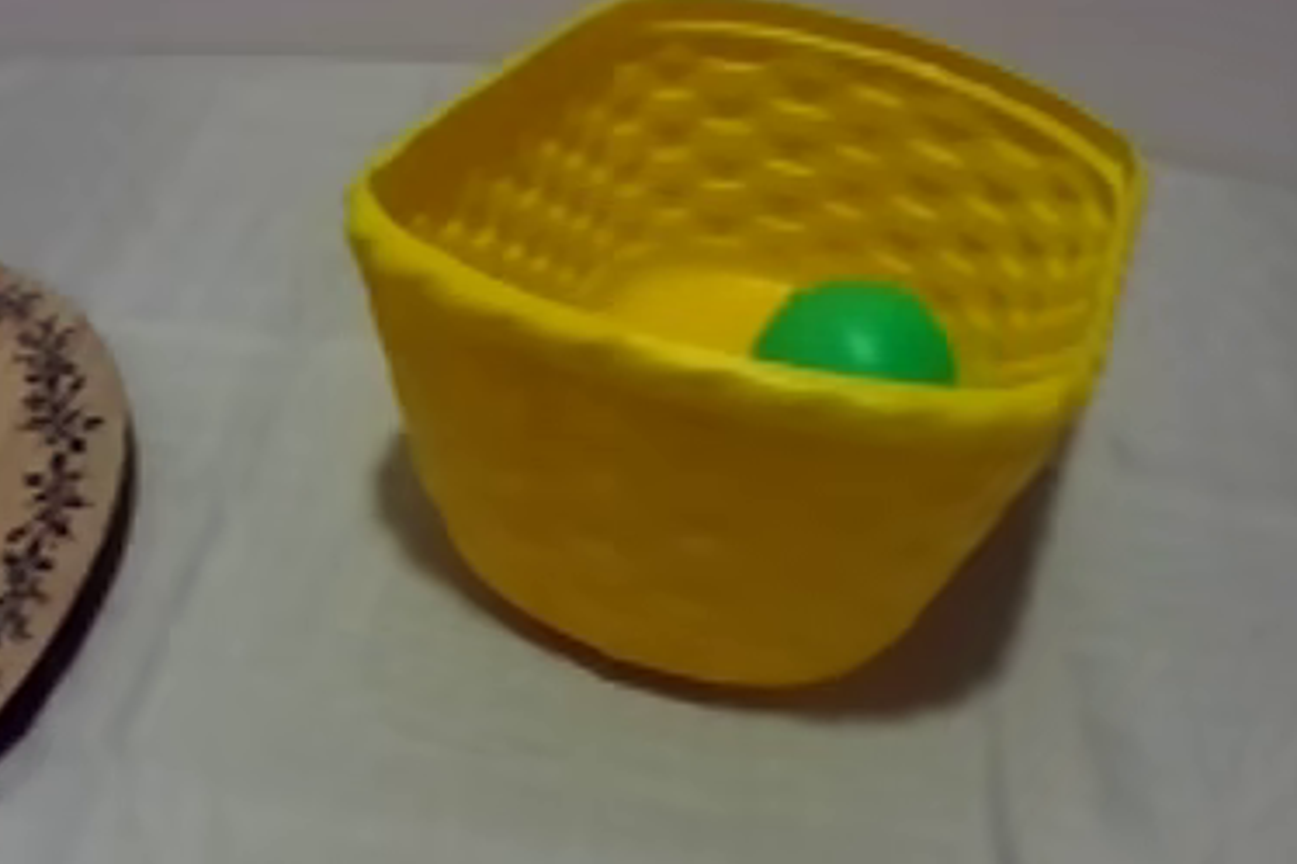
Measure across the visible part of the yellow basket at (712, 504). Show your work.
Real span ~ 16.1 cm
Opposite edges: (355, 245), (1065, 422)
Span in the image = sqrt((1065 - 355)**2 + (422 - 245)**2) = 732 px
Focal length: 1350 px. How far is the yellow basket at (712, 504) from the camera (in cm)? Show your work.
Distance from the camera = focal length * real span / span in the image = 1350 * 16.1 / 732 = 29.7 cm
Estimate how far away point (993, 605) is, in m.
0.390
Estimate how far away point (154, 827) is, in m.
0.285
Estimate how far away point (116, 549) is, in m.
0.342
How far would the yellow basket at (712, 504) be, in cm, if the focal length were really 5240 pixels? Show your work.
Distance from the camera = focal length * real span / span in the image = 5240 * 16.1 / 732 = 115.3 cm
